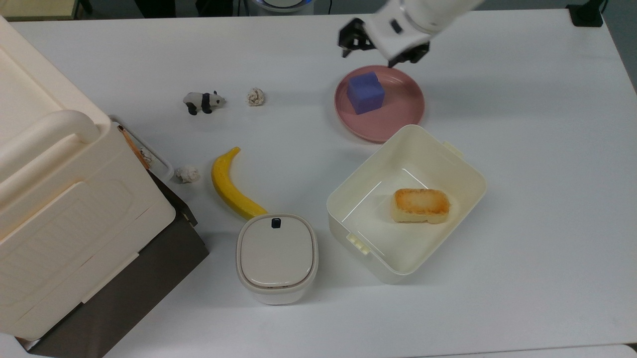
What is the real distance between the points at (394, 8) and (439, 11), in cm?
7.0
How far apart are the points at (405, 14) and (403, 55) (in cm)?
16.4
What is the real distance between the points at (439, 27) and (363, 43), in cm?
16.9
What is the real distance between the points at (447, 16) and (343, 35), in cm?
21.9
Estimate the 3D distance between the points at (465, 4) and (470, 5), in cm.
1.0
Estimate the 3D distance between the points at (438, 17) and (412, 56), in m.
0.196
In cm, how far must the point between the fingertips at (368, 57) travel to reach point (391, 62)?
4.5
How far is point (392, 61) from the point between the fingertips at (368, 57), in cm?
4.7
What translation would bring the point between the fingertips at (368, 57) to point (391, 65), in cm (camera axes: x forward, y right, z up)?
-0.2, 4.4, -1.5
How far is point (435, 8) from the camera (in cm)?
56.6
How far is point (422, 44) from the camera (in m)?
0.743
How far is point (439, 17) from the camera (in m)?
0.585
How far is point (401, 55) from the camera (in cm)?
76.5
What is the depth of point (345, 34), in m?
0.753
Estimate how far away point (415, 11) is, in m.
0.593
